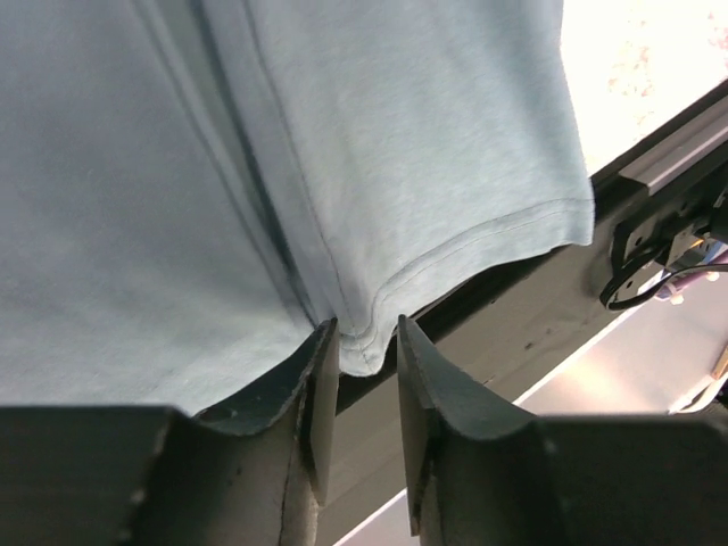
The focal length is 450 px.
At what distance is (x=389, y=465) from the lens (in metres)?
0.264

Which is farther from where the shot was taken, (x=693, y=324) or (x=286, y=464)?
(x=693, y=324)

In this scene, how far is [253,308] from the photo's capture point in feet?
0.466

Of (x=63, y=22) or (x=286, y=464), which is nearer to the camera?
(x=286, y=464)

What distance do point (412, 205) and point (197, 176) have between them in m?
0.070

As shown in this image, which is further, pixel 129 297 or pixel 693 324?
pixel 693 324

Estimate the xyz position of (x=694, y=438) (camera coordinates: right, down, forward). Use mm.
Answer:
(24, 12, 33)

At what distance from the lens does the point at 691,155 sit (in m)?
0.260

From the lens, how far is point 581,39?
0.166 m

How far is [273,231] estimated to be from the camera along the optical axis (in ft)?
0.421

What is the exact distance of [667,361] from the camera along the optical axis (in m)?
0.485

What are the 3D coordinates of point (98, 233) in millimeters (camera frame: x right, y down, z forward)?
(-65, -10, 106)

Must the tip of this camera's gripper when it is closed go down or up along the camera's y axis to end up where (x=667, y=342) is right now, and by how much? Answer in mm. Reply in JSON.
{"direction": "down", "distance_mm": 50}

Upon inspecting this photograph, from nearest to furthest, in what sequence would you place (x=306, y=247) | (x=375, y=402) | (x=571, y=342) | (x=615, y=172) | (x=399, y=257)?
1. (x=306, y=247)
2. (x=399, y=257)
3. (x=375, y=402)
4. (x=615, y=172)
5. (x=571, y=342)

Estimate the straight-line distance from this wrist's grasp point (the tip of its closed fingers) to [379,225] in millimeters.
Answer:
35

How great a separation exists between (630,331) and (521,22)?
1.043ft

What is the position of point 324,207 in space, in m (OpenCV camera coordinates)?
(-0.013, -0.019, 0.127)

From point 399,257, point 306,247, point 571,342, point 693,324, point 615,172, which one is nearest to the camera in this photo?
point 306,247

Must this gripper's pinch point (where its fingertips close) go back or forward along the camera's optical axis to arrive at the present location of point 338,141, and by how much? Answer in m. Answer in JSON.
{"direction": "back", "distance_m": 0.028}

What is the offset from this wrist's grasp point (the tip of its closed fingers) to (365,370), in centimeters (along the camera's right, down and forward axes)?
(0.0, 2.0, 3.1)

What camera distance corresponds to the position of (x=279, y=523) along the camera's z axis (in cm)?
6.7

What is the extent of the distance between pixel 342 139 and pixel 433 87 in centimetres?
3.2

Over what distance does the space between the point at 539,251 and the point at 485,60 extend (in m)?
0.088

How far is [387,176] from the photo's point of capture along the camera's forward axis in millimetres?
137

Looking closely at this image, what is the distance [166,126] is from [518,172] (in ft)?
0.384

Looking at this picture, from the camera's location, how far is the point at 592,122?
19.6 cm

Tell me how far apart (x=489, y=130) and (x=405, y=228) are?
0.139ft
